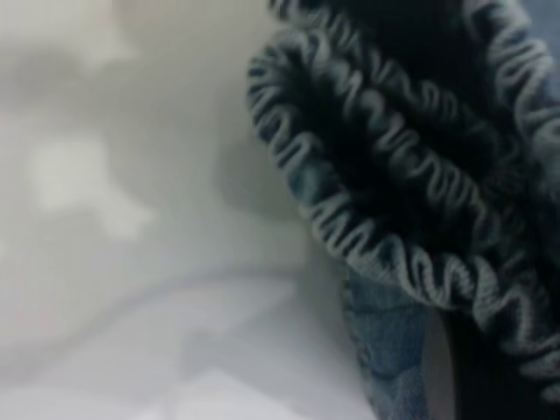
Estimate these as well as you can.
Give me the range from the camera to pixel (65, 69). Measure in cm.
I'd estimate 14.6 centimetres.
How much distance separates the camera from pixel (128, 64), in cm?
Close to 15.5 centimetres.
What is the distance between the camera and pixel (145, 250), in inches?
About 6.2 inches.
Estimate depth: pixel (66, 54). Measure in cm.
The camera is 14.7 centimetres from pixel (66, 54).
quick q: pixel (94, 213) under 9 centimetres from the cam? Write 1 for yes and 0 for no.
0
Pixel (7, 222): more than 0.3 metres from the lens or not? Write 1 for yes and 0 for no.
0
